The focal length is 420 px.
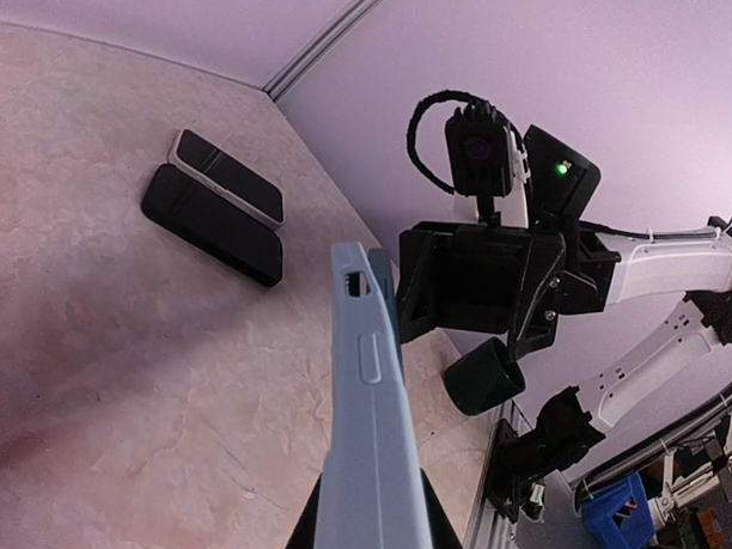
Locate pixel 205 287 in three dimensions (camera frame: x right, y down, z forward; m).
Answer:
(-0.131, 0.011, 0.328)

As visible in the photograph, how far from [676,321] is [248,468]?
0.52 metres

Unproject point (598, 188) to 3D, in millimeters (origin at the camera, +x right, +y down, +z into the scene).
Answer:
(389, -144, 625)

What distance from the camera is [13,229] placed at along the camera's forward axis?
0.21m

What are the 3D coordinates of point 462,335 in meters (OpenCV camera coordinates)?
(0.167, 0.106, 0.718)

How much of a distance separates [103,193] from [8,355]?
6.56 inches

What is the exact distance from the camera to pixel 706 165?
541mm

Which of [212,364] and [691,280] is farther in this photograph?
[691,280]

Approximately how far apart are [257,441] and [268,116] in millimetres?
561

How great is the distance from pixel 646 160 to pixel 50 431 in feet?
2.65

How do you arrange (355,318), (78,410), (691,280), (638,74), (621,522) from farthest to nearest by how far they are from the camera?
(621,522), (638,74), (691,280), (78,410), (355,318)

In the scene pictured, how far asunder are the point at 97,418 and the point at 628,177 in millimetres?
756

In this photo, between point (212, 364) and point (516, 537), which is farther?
point (516, 537)

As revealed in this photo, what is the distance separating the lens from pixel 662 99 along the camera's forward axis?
55.2 cm

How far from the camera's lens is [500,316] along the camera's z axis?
0.810 feet

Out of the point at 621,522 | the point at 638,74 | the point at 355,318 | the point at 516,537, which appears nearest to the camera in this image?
the point at 355,318

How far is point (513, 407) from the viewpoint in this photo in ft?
2.40

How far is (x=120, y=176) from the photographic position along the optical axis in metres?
0.32

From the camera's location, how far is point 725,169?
526 millimetres

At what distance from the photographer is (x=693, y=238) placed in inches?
13.94

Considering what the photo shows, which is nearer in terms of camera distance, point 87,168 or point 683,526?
point 87,168

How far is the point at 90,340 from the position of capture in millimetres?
216

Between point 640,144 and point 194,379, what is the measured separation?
0.72 m
